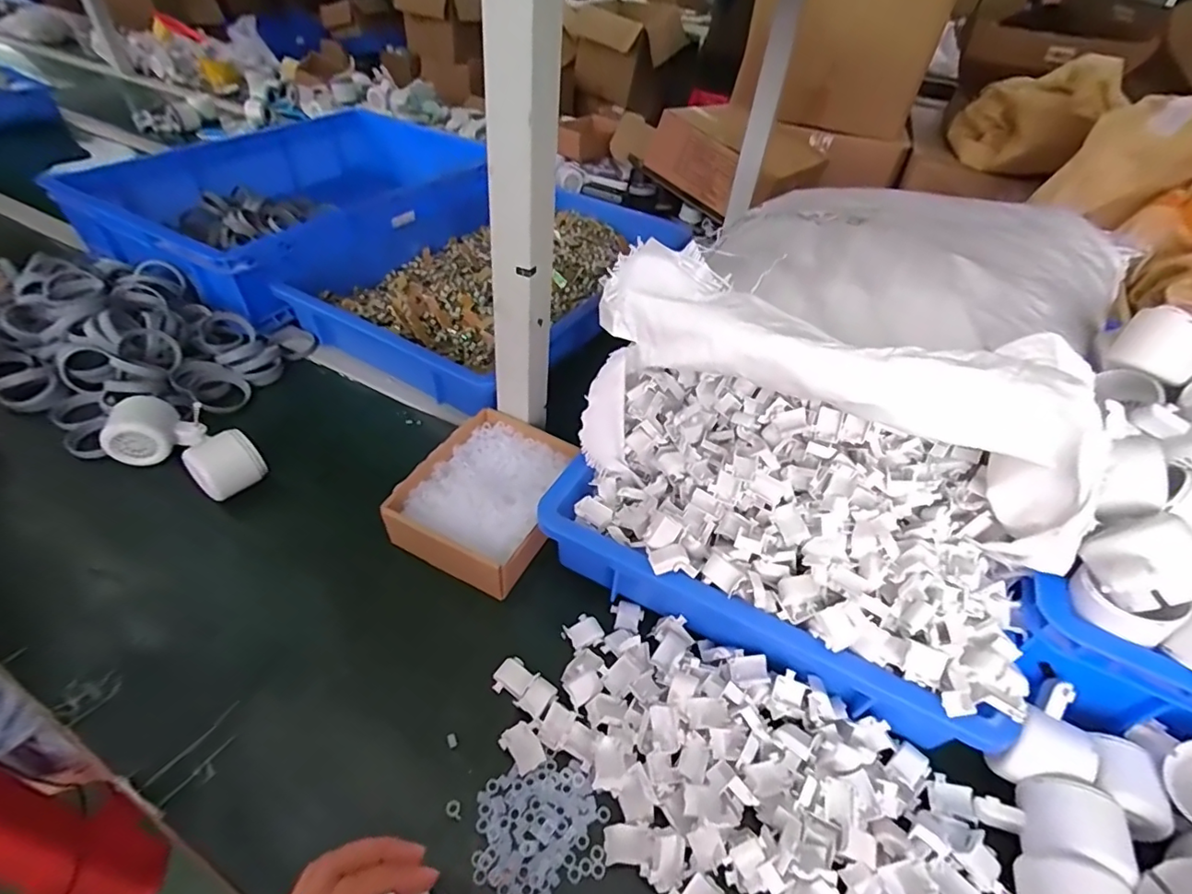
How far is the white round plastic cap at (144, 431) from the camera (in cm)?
56.6
